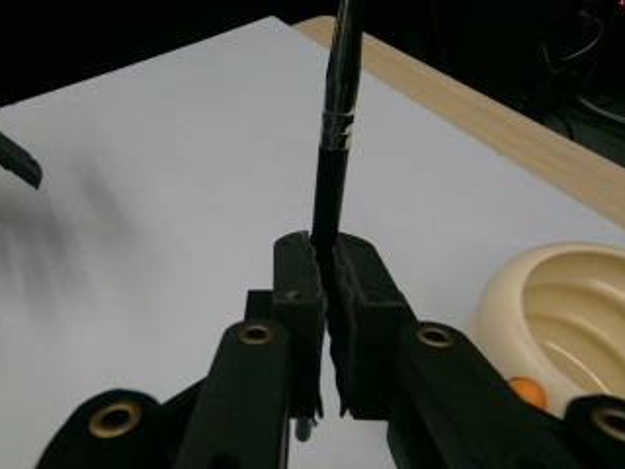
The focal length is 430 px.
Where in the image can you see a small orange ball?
(530, 391)

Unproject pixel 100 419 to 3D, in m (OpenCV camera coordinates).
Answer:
(-0.029, 0.025, 0.055)

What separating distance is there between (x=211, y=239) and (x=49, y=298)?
0.437 feet

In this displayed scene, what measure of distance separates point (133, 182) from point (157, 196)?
34mm

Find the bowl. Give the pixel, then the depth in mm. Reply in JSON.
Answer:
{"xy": [616, 301], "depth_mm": 223}

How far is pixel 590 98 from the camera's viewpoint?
5.602 feet

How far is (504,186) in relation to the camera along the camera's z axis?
375 mm

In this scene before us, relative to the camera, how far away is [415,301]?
11.88 inches

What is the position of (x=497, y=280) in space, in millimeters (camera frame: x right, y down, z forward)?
(85, 21, 204)

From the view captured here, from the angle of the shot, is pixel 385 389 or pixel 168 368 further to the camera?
pixel 168 368

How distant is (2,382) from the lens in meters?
0.268

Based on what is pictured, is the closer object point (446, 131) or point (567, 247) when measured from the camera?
point (567, 247)

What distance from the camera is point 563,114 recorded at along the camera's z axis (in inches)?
66.77

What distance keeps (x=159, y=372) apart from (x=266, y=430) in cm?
24.9

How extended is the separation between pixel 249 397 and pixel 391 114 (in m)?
0.427

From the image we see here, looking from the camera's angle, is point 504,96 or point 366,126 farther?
point 504,96

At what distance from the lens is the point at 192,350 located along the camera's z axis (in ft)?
0.920

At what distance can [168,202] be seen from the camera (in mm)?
374

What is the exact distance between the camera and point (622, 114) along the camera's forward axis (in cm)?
164.1
